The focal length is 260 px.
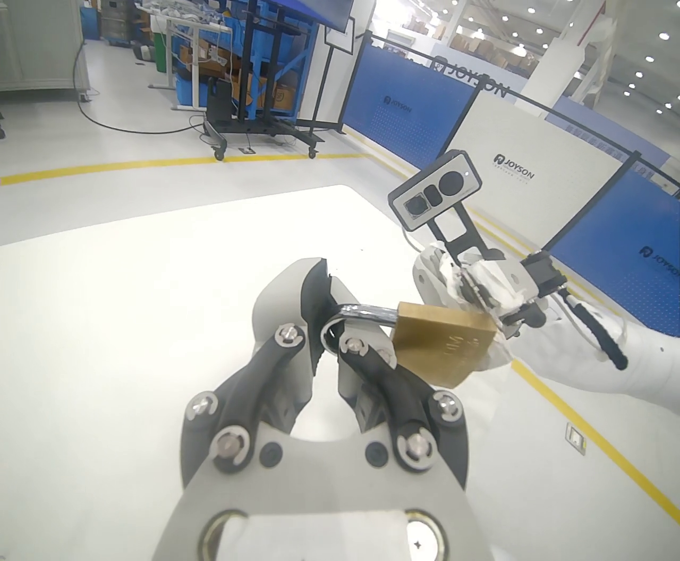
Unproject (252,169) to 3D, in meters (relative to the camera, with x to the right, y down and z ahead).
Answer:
(-0.613, -0.881, 1.996)

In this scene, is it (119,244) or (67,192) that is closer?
(119,244)

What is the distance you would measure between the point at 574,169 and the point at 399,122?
5.812 ft

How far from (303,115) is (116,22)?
338.6 centimetres

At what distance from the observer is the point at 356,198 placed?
714mm

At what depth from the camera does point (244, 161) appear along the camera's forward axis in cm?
205.3

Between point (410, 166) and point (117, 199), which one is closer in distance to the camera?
point (117, 199)

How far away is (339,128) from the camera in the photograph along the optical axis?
3410 mm

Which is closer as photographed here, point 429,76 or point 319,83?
point 429,76

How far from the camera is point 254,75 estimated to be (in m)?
2.28

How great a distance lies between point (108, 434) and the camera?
0.718 feet

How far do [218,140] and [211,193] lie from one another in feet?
1.88

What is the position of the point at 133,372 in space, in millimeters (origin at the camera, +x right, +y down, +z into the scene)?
(-210, 97, 261)

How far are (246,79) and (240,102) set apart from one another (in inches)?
6.97

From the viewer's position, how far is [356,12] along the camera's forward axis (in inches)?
102.03

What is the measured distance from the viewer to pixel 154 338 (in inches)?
11.47

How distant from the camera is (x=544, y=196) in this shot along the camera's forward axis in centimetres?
224.1

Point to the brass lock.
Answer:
(442,346)
